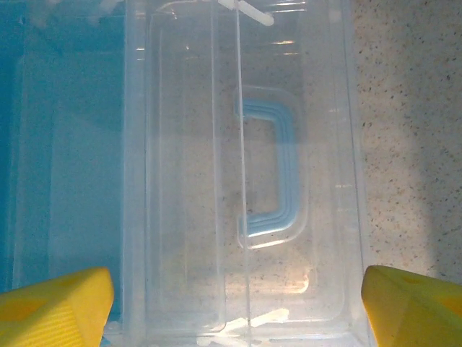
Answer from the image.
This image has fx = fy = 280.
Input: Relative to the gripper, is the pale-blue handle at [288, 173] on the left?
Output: No
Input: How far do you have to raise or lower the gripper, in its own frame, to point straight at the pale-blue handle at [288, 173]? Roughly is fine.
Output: 48 millimetres down
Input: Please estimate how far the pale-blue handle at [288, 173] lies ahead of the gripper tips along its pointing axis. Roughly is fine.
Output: 182 millimetres
